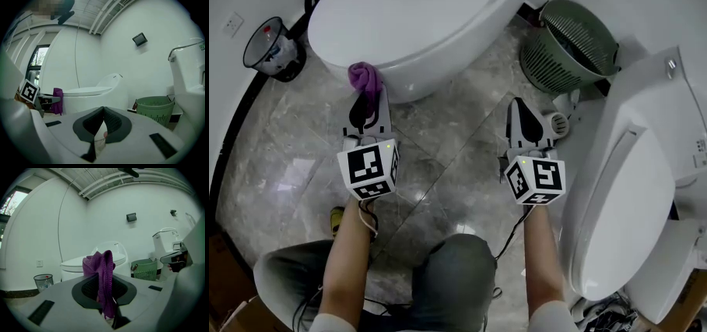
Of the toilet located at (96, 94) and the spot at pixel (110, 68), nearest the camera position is the toilet located at (96, 94).
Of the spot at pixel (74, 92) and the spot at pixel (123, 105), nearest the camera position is the spot at pixel (74, 92).
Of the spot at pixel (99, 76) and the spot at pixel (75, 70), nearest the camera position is the spot at pixel (75, 70).
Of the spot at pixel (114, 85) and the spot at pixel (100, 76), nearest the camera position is the spot at pixel (114, 85).
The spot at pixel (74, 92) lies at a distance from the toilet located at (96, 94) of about 131 millimetres.
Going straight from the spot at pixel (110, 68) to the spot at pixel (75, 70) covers 802 millimetres.
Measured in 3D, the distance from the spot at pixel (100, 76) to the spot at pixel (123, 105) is 1027 millimetres.
